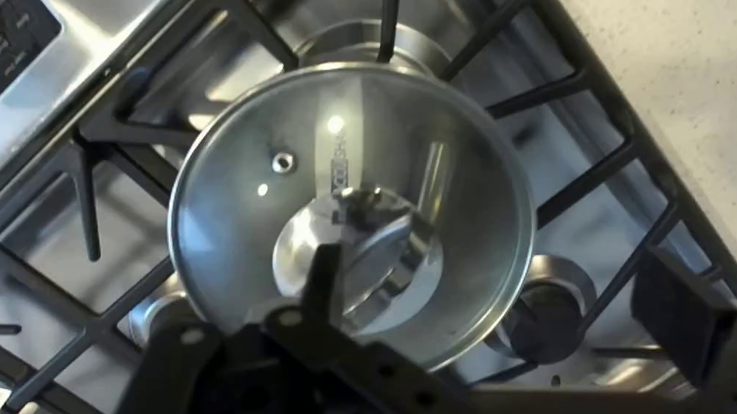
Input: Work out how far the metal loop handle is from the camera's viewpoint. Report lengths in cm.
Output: 22.7 centimetres
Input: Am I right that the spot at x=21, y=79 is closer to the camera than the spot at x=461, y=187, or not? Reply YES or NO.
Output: NO
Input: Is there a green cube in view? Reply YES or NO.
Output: NO
